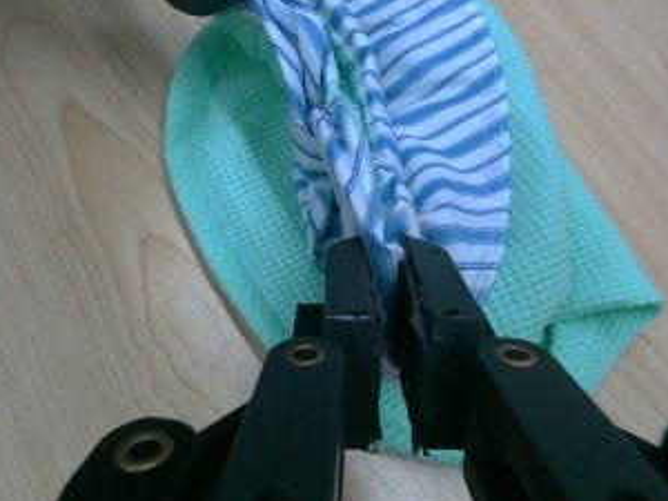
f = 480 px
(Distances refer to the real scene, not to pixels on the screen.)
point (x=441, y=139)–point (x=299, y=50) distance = 4.4cm
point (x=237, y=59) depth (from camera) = 16.8cm
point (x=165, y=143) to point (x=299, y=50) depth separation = 3.8cm
